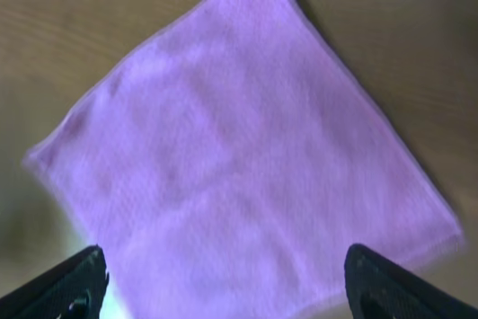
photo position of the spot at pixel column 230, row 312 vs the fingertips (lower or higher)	lower
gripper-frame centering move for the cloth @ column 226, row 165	right: 0.4cm, down: 5.1cm
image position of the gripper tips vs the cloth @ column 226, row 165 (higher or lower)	lower
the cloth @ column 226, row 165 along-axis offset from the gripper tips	18.3cm
